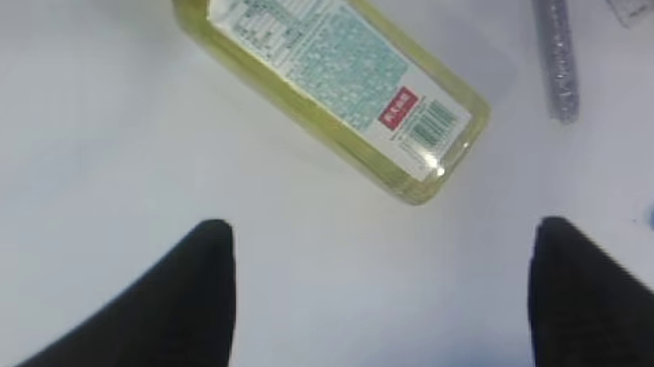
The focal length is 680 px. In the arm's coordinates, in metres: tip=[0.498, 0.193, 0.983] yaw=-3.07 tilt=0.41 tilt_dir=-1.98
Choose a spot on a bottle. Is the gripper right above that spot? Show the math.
Bottle: pixel (290, 47)
Going straight down, the gripper lands at: (289, 146)
Offset right in the picture ≈ -0.005 m
Offset up in the picture ≈ 0.046 m
Picture right, in the arm's axes = (cos(yaw), sin(yaw)) = (cos(-3.07), sin(-3.07)) = (-0.997, -0.072)
Picture up, in the arm's axes = (-sin(yaw), cos(yaw)) = (0.072, -0.997)
Move = offset right × picture right + offset up × picture up = -0.005 × (-0.997, -0.072) + 0.046 × (0.072, -0.997) = (0.008, -0.046) m
Target = tip + move = (0.498, 0.193) + (0.008, -0.046) = (0.506, 0.147) m
Length of the move = √(0.008² + (-0.046)²) = 0.047 m
Lined up (within 0.02 m)? 0.047 ≥ 0.02, so no
